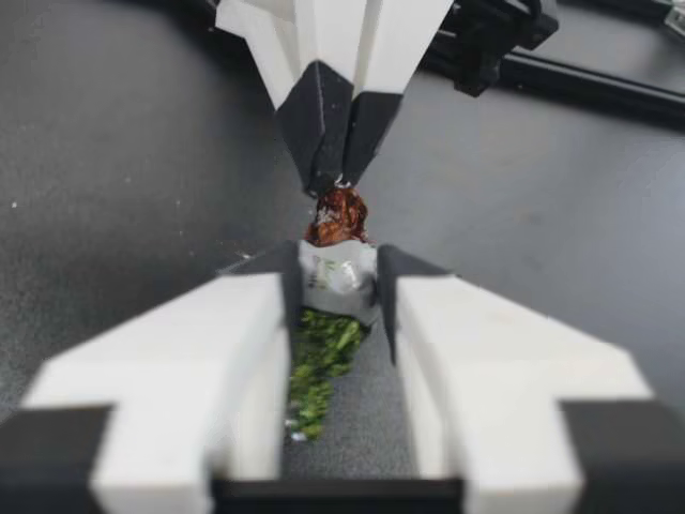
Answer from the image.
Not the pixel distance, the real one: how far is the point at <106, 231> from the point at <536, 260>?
27.5cm
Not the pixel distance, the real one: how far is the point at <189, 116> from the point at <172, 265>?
12.4cm
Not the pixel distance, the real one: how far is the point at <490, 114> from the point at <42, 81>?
33.0cm
